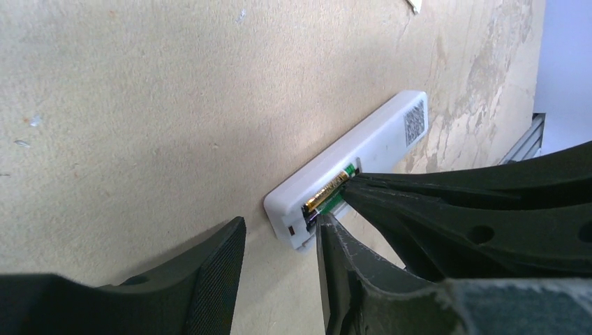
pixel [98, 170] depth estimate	110mm.
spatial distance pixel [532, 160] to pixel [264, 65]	123mm.
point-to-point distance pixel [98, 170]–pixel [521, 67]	564mm.
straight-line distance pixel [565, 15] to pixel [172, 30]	667mm.
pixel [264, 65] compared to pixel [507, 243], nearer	Pixel [507, 243].
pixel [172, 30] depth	119mm.
